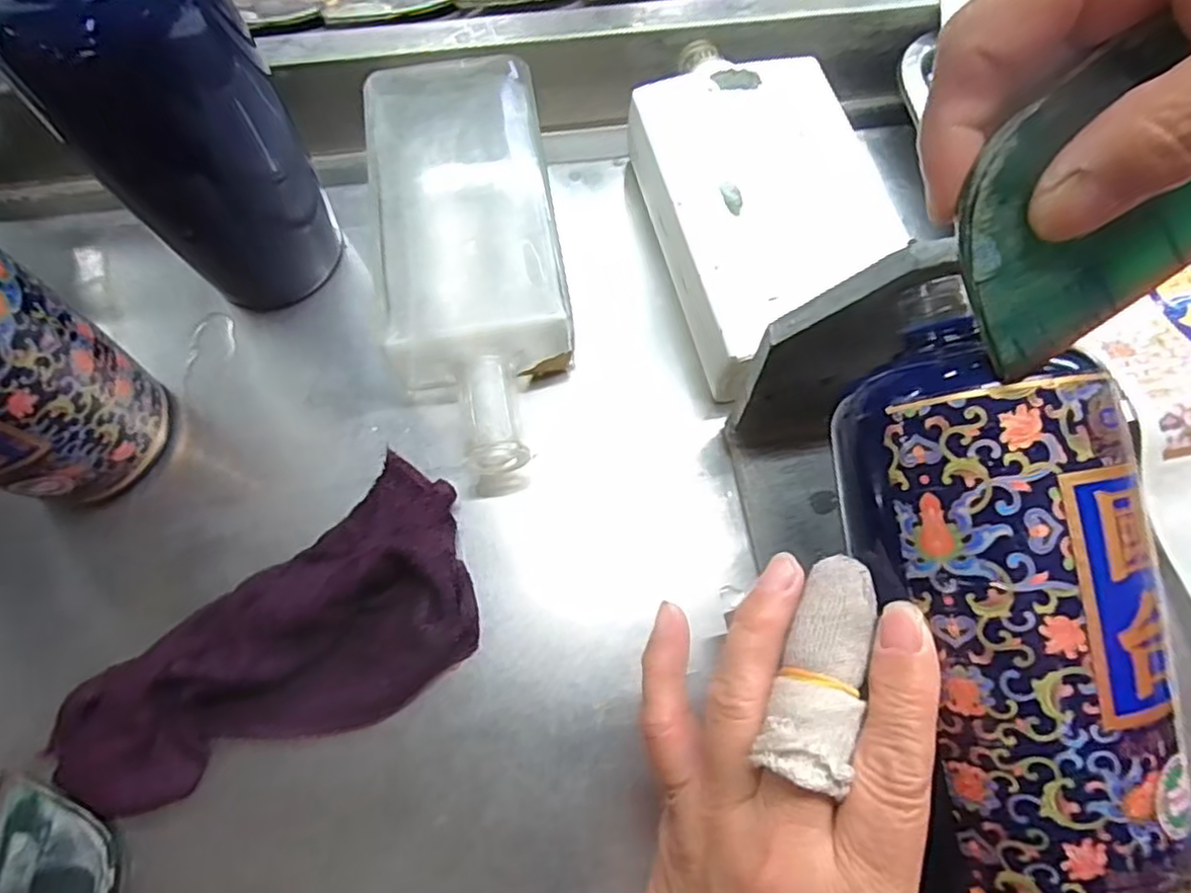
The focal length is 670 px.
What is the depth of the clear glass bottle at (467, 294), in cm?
34.5
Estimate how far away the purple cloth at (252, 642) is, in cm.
28.3
